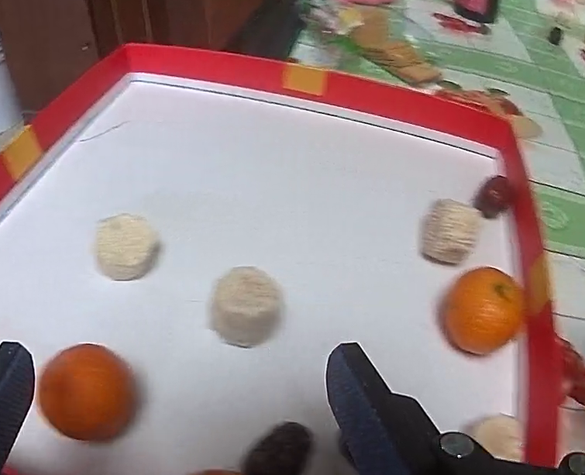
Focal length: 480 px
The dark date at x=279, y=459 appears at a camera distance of 0.137 metres.
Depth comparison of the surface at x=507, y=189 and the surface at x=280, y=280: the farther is the surface at x=507, y=189.
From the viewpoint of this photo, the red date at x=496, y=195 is 0.239 metres away.
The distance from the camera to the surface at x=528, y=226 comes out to 0.218 metres.
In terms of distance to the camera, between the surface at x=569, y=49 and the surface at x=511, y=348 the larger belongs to the surface at x=569, y=49.
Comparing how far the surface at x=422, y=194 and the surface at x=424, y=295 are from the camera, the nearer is the surface at x=424, y=295.
